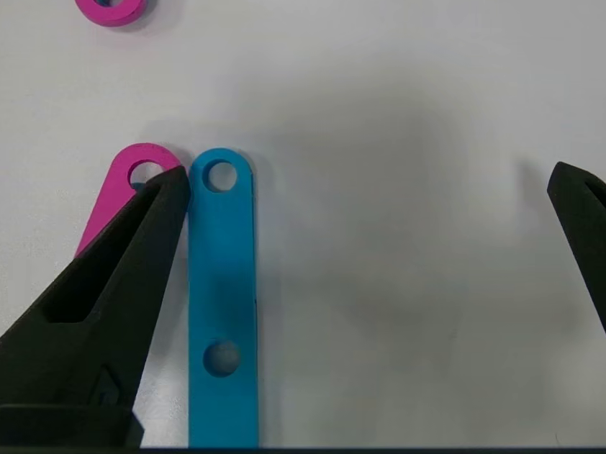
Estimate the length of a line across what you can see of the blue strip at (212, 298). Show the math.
Real size ≈ 1.8 cm
Edge pixels: (189, 298), (255, 298)
Size in pixels = 255 − 189 = 66 px
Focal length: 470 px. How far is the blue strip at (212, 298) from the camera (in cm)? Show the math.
Distance = focal length × real size / size in pixels = 470 × 1.8 / 66 = 12.8 cm
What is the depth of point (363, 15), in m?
0.16
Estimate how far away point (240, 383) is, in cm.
12.7
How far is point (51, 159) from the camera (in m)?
0.14
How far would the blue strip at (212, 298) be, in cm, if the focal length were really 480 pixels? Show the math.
Distance = focal length × real size / size in pixels = 480 × 1.8 / 66 = 13.1 cm
